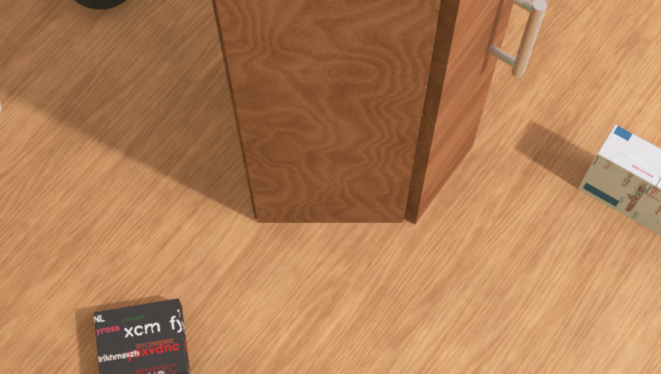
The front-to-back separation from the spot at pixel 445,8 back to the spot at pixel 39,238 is 38.3 cm.
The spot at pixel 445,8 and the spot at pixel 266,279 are 44.8 cm apart.
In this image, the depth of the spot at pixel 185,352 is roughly 105.6 cm.
